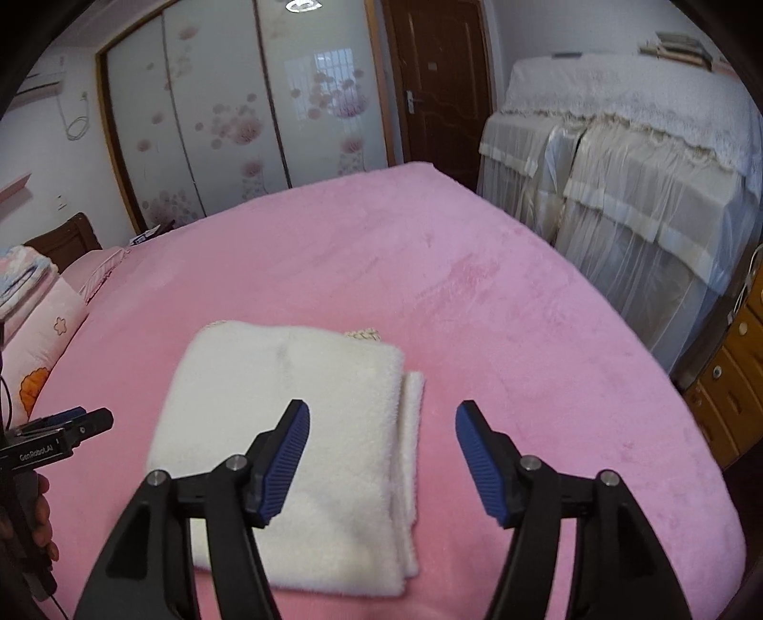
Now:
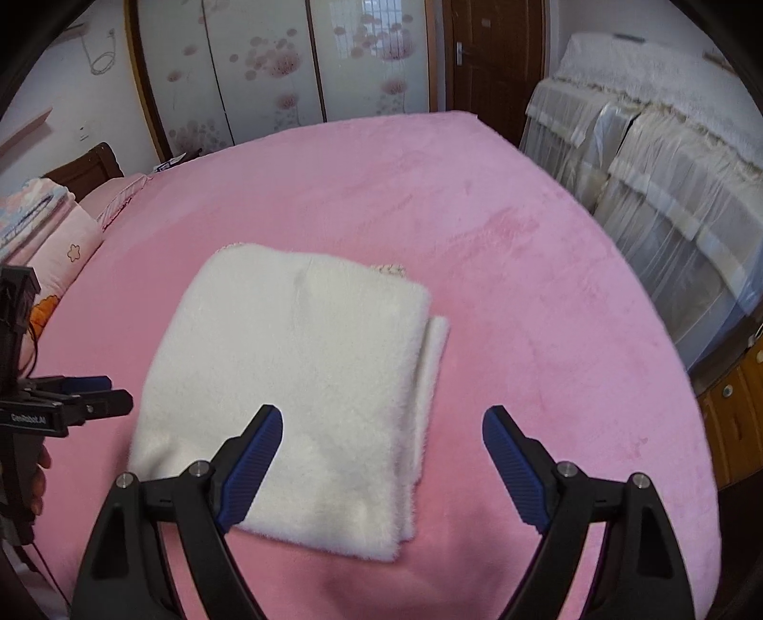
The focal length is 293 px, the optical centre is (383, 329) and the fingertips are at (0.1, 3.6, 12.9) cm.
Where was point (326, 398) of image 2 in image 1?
[318, 459]
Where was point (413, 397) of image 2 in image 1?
[398, 448]
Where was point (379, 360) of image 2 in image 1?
[364, 419]
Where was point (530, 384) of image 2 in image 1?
[507, 419]
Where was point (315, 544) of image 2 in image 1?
[326, 589]
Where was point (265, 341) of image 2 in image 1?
[259, 412]
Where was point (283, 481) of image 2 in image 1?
[290, 536]
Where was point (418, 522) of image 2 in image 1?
[420, 559]
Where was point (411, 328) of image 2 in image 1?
[388, 388]
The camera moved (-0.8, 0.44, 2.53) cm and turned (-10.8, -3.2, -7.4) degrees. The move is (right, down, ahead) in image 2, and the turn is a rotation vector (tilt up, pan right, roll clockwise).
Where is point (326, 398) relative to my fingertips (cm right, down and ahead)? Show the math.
Same point in image 1: (318, 459)
Lens distortion: small
With the camera's turn undone = (318, 459) rotated by (10.8, 3.2, 7.4) degrees = (327, 389)
Disparity in y = 389 - 398 = -9 px, too small to triangulate
Depth by eye: about 22.6 cm
Right of the camera: about -4.5 cm
Down from the camera: about 5.5 cm
From the fingertips = (right, down, depth) - fingertips = (-4.5, 5.5, 22.6) - (0.1, 3.6, 12.9) = (-4.6, 1.9, 9.7) cm
Between the fingers? no
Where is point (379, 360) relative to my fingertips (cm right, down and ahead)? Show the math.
Same point in image 1: (364, 419)
Lens distortion: small
With the camera's turn undone = (364, 419) rotated by (10.8, 3.2, 7.4) degrees = (373, 359)
Disparity in x = 373 - 379 = -6 px, too small to triangulate
Depth by eye: about 24.7 cm
Right of the camera = (x - centre x) * depth / focal length = (379 - 383) * 24.7 / 293 = -0.3 cm
Down from the camera = (y - centre y) * depth / focal length = (360 - 329) * 24.7 / 293 = 2.6 cm
From the fingertips = (right, down, depth) - fingertips = (-0.3, 2.6, 24.7) - (0.1, 3.6, 12.9) = (-0.4, -1.0, 11.8) cm
Between the fingers? no
